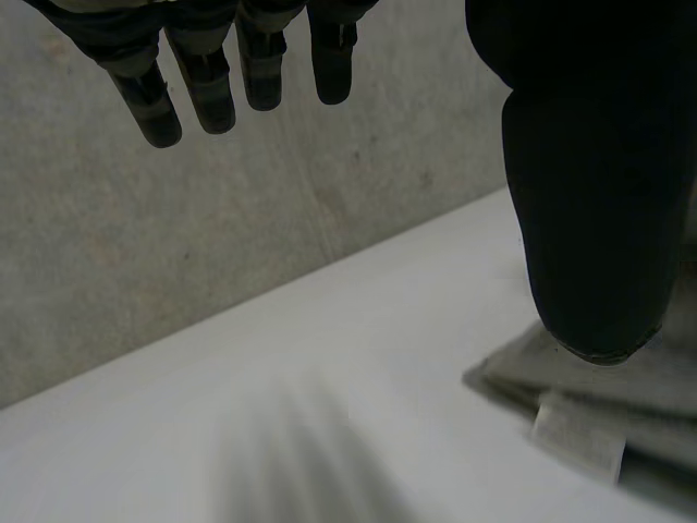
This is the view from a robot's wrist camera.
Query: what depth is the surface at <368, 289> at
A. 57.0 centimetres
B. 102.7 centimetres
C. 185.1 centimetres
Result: A
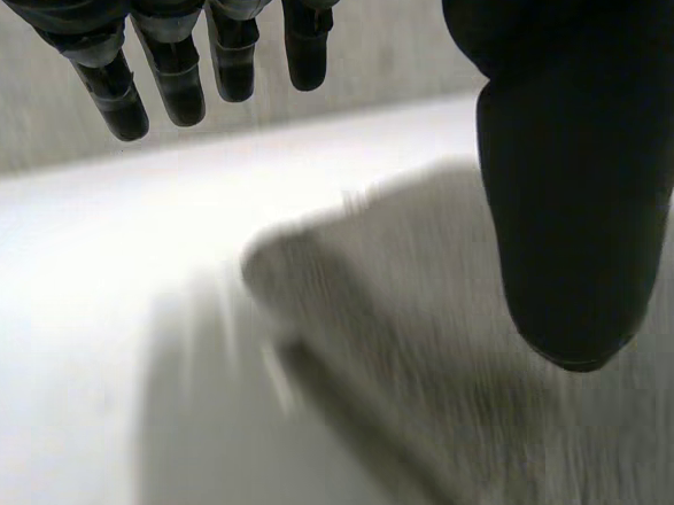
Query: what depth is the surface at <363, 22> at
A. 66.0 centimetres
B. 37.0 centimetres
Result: A
